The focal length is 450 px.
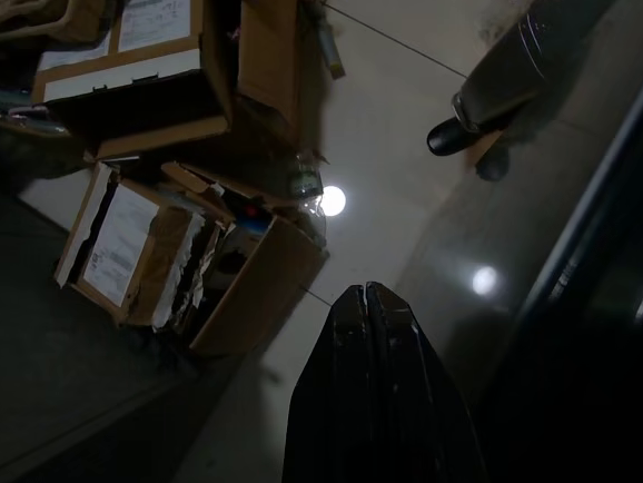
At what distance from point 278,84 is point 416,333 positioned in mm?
703

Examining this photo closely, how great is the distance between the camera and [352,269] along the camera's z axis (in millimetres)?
938

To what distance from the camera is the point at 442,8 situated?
0.927m

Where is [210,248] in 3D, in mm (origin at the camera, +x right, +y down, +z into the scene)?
(-158, 10, 643)

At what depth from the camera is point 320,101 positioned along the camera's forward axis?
960 mm

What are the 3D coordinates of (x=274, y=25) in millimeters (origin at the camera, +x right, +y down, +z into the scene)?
(-74, -343, 708)

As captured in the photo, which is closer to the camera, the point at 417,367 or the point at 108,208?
the point at 417,367

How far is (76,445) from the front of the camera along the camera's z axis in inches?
15.98

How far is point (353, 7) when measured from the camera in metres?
0.954

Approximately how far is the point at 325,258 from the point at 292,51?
408 millimetres

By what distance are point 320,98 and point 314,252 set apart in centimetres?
34.4

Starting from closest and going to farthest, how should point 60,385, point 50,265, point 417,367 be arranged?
point 417,367, point 60,385, point 50,265

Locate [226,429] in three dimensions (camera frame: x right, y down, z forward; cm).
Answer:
(-20.1, 39.8, 94.5)

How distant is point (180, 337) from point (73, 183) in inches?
20.47

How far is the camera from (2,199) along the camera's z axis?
34.72 inches

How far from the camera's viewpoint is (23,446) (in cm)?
37.2

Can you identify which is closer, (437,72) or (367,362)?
(367,362)

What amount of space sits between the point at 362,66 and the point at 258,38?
0.337m

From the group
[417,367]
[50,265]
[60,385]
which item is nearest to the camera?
[417,367]

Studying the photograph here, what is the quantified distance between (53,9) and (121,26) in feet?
0.263

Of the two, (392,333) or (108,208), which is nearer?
(392,333)

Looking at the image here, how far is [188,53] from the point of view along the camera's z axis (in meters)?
0.547

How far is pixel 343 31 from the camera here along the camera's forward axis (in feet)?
3.137
